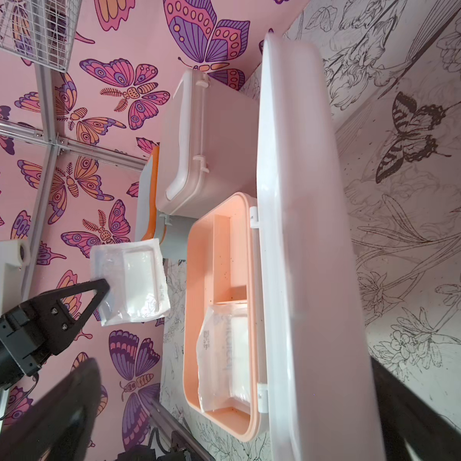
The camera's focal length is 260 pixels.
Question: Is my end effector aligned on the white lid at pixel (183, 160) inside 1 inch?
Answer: No.

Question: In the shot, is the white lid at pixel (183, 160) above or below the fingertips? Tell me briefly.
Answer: The white lid at pixel (183, 160) appears above the fingertips in the shot.

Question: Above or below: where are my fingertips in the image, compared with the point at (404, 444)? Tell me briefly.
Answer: In the image, the fingertips are above the point at (404, 444).

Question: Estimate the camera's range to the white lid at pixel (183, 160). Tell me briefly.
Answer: 15.5 inches, roughly.

